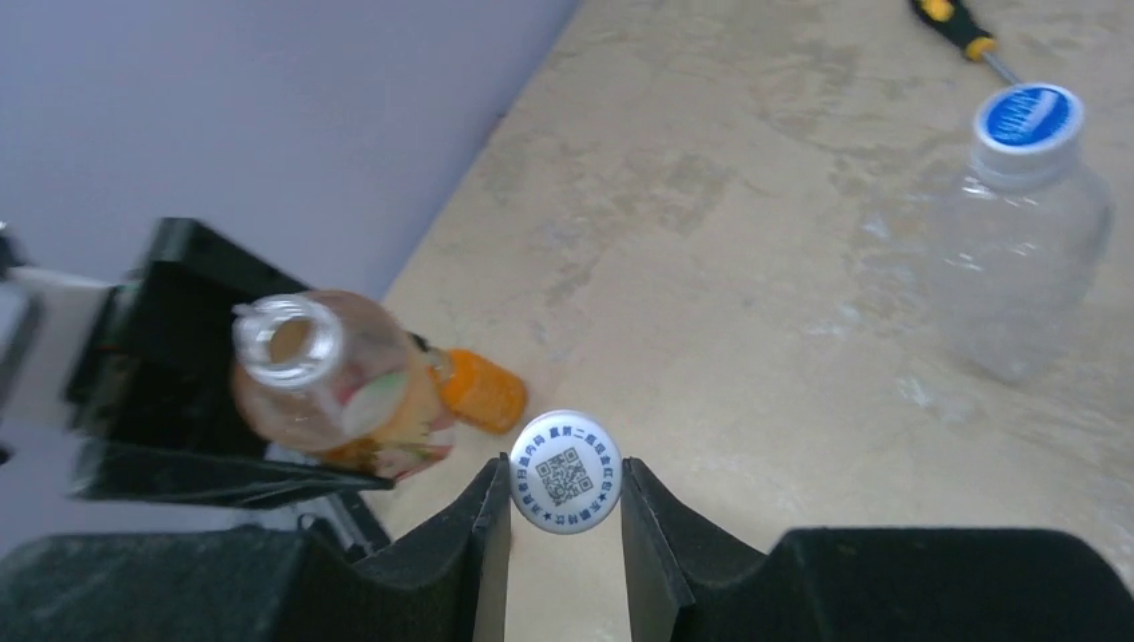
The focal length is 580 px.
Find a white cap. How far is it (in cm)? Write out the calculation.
Pixel: (564, 455)
Edges: (565, 409), (565, 534)
Size in the image = 534 - 409 = 125 px
Real size ≈ 2.9 cm
Depth = focal length × real size / size in the image = 580 × 2.9 / 125 = 13.5 cm
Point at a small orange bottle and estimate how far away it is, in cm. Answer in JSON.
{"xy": [482, 391], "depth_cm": 51.4}
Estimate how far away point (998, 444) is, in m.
0.34
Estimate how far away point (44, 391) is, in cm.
21.4
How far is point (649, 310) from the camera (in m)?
0.53
